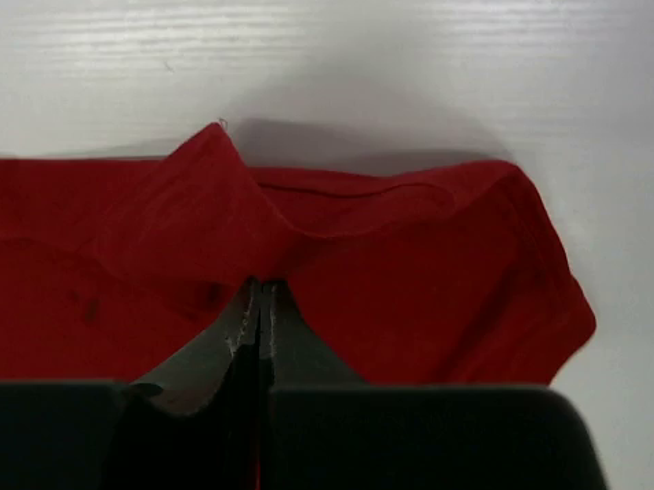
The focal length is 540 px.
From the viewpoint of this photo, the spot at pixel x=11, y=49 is 9.9 inches away.
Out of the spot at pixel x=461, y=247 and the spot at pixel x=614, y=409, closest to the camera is the spot at pixel x=461, y=247.
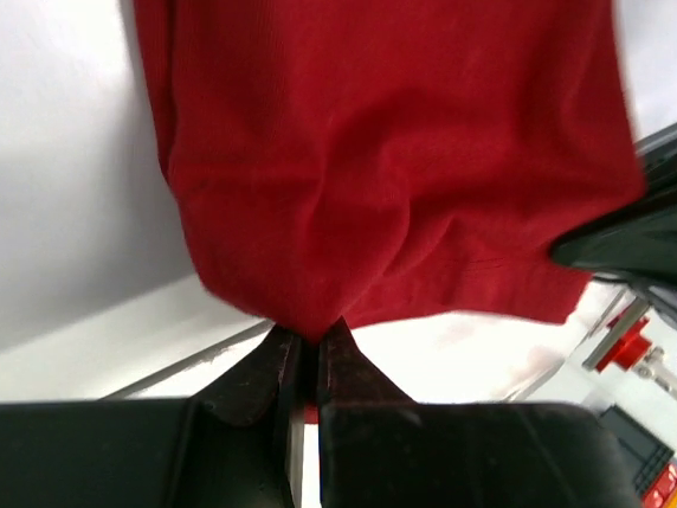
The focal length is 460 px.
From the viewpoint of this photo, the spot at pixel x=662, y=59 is 11.6 inches away.
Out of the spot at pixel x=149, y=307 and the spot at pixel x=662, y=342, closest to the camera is the spot at pixel x=149, y=307.
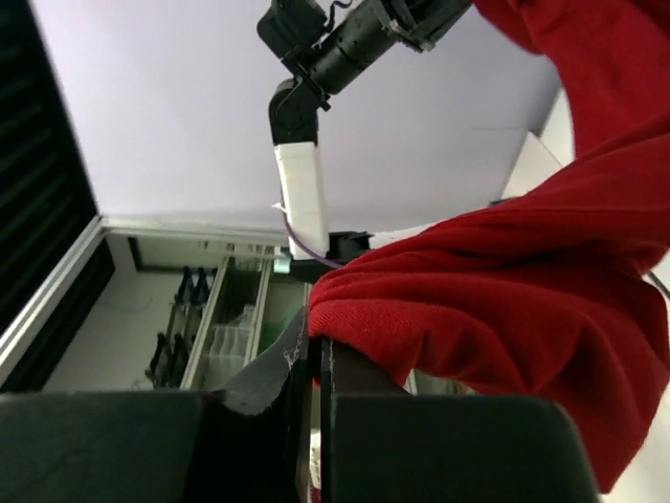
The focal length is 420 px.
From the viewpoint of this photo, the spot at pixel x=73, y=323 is 83.6 inches away.
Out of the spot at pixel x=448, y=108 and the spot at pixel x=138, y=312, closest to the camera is the spot at pixel x=448, y=108.
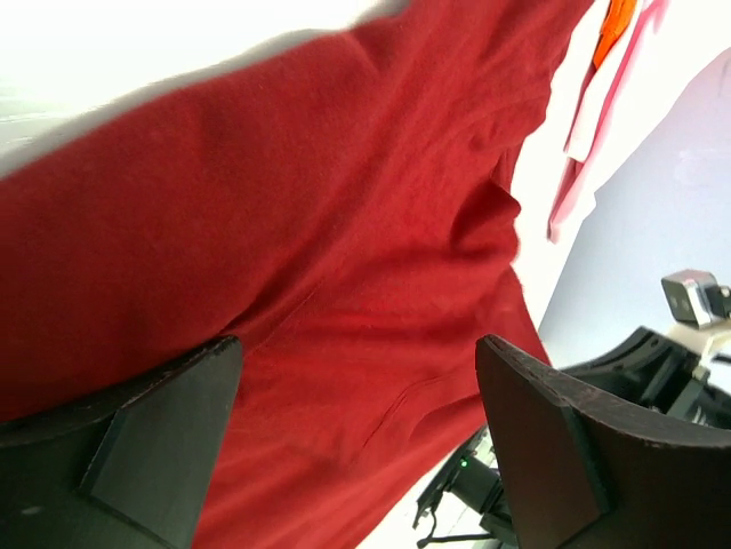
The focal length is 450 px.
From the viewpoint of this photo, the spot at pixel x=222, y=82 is 4.1 inches away.
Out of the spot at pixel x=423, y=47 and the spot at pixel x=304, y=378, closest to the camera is the spot at pixel x=423, y=47.
